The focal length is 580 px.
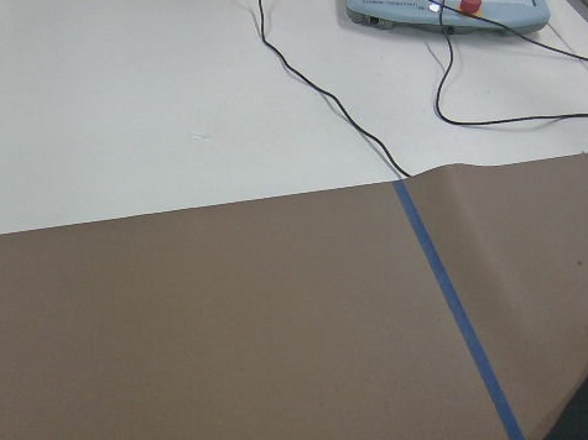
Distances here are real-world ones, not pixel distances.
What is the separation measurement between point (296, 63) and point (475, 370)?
52.5 centimetres

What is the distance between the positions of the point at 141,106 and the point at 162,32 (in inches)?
6.50

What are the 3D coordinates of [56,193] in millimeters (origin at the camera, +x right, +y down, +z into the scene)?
(-264, -30, 629)

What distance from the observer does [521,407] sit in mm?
406

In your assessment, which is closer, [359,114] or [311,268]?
[311,268]

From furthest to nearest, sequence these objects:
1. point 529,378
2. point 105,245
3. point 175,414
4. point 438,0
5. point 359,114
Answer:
point 438,0, point 359,114, point 105,245, point 529,378, point 175,414

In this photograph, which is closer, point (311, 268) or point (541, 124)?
point (311, 268)

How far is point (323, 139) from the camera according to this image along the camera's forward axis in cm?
72.1

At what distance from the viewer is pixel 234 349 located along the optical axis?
416 millimetres

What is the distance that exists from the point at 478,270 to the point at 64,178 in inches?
17.78

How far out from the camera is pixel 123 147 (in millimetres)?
681

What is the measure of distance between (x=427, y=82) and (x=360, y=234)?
39.4cm

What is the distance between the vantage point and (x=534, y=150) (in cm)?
74.3

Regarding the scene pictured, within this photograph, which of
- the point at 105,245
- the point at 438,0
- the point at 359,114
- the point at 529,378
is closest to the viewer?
the point at 529,378

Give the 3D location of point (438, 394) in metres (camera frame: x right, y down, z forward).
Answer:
(0.102, 0.124, 0.407)

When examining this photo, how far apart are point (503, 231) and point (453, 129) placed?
27.8 cm

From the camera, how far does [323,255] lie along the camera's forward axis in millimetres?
476

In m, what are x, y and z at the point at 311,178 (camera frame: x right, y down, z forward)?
(0.020, -0.048, 0.676)

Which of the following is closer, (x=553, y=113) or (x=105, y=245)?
(x=105, y=245)

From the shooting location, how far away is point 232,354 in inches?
16.29

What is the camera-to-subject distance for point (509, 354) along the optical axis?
0.432 metres

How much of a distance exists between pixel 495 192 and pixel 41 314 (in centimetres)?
40.1

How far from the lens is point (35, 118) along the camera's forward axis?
2.309 feet
